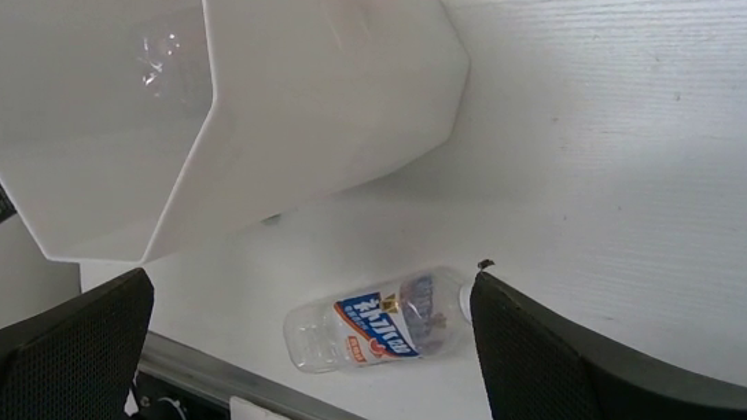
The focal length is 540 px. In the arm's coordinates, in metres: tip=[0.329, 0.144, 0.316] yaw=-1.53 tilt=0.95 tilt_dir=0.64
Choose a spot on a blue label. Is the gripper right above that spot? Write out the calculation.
Blue label: pixel (364, 313)
Going straight down, the gripper lands at: (582, 192)
Offset right in the picture ≈ -0.145 m
Offset up in the picture ≈ -0.104 m
Picture right, in the arm's axes = (cos(yaw), sin(yaw)) = (cos(-1.53), sin(-1.53)) = (0.041, -0.999)
Picture up, in the arm's axes = (-sin(yaw), cos(yaw)) = (0.999, 0.041)
Move = offset right * picture right + offset up * picture up = -0.145 * (0.041, -0.999) + (-0.104) * (0.999, 0.041) = (-0.110, 0.141) m
New position = tip + move = (0.329, 0.144) + (-0.110, 0.141) = (0.219, 0.285) m
Length of the move = sqrt((-0.110)^2 + 0.141^2) = 0.179 m
Lined up (within 0.02 m)? 0.179 >= 0.02, so no
